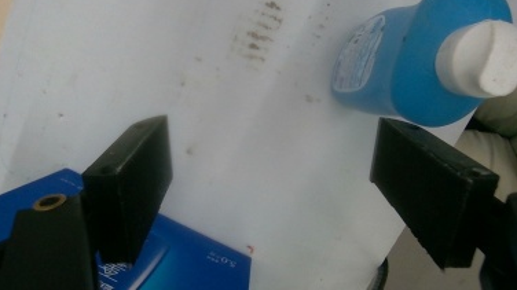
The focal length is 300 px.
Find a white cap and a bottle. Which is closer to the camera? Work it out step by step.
White cap: at (483, 57), depth ≈ 12.0 cm
Bottle: at (435, 57), depth ≈ 14.1 cm
Compare the depths: 12.0 < 14.1
Closer: white cap
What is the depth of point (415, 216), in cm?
8.7
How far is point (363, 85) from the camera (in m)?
0.209
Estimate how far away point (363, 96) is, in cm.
21.2
